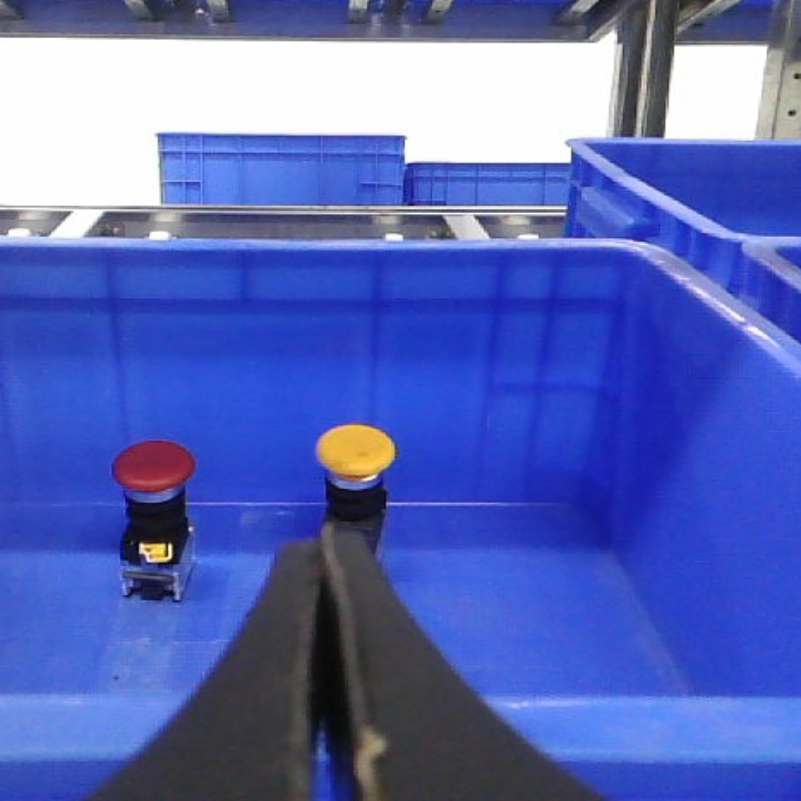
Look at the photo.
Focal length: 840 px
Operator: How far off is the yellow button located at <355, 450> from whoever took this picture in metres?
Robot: 0.408
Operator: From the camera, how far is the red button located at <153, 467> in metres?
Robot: 0.403
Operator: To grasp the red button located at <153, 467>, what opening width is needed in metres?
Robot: 0.038
